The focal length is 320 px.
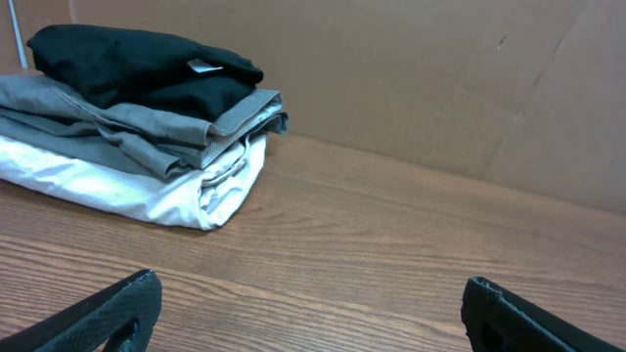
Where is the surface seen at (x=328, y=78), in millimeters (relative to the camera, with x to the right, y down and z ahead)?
(25, -176, 569)

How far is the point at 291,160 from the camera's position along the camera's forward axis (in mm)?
529

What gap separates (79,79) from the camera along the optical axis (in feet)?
0.974

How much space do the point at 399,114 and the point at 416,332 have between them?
40.7cm

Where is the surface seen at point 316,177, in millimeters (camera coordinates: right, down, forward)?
(3, 1, 501)

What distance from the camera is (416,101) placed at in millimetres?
587

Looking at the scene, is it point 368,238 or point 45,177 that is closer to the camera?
point 45,177

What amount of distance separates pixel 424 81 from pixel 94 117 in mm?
501

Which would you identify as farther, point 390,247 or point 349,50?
point 349,50

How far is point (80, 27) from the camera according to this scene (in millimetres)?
327

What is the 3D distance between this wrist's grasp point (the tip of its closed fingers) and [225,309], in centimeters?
20.7

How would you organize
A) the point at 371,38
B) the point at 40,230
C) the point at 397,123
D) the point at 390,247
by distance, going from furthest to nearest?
1. the point at 397,123
2. the point at 371,38
3. the point at 390,247
4. the point at 40,230

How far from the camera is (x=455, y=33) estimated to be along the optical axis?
52.5cm

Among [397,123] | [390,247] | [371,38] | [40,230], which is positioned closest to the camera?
[40,230]

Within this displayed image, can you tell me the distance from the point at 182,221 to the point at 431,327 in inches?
10.61

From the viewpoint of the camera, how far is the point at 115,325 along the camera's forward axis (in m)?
0.075

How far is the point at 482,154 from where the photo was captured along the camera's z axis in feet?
2.101

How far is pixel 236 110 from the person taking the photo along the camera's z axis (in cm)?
39.6

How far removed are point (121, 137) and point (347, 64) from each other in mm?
388

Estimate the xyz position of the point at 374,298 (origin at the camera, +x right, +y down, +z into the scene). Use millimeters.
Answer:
(61, 123, 321)

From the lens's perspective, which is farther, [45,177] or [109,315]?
[45,177]

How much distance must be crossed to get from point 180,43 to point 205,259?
238mm

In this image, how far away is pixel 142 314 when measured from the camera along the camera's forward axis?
85 millimetres

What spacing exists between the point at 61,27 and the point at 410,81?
498 millimetres

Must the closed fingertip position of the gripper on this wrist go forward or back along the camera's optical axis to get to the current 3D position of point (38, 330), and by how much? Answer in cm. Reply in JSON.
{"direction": "back", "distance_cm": 3.6}

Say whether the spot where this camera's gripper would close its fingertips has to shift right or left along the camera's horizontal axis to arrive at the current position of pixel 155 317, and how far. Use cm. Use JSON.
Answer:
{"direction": "left", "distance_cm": 4.6}

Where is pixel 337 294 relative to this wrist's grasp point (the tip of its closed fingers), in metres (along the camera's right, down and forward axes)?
(0.024, 0.083, 0.218)
